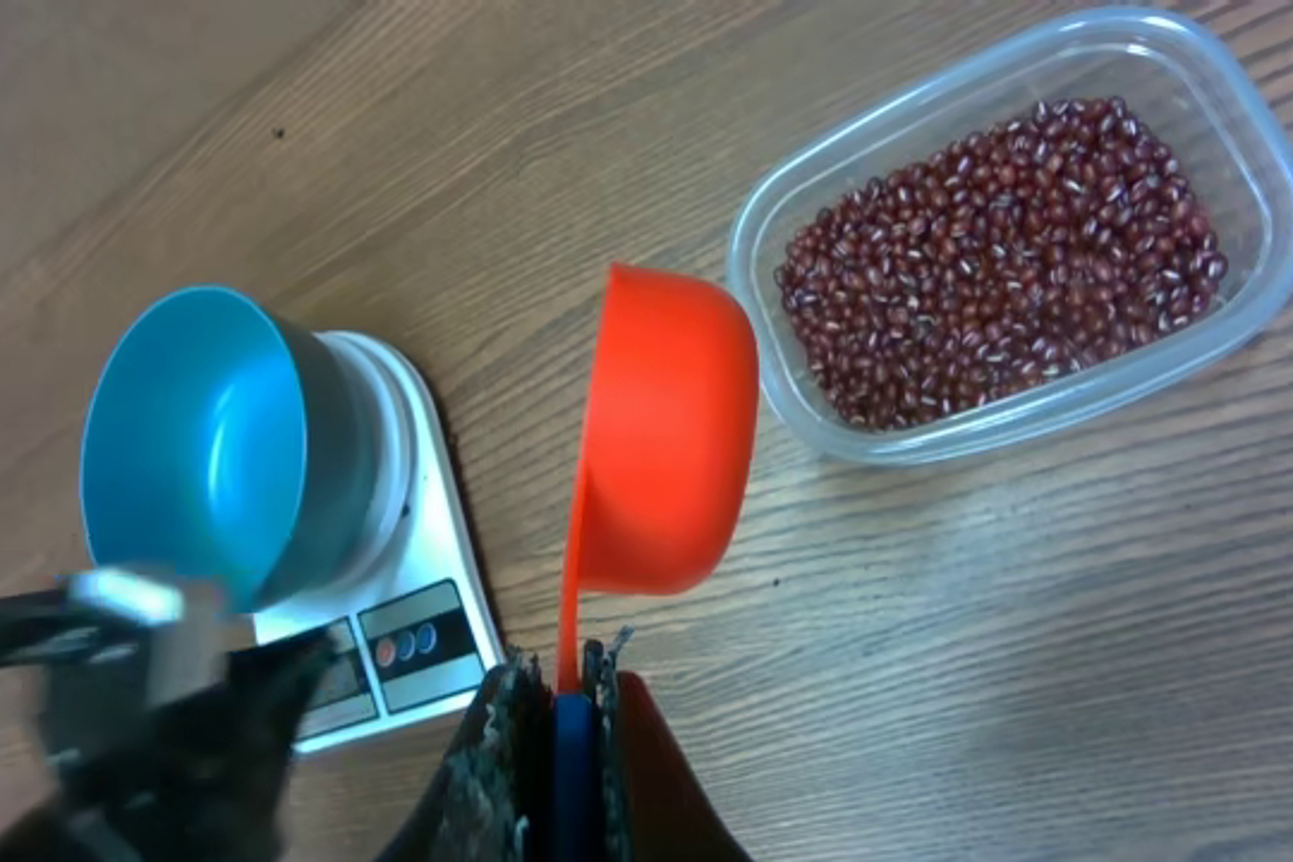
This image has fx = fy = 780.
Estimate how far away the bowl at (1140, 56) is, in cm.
25.2
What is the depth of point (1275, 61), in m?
0.274
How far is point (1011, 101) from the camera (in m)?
0.264
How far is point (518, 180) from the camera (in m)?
0.421
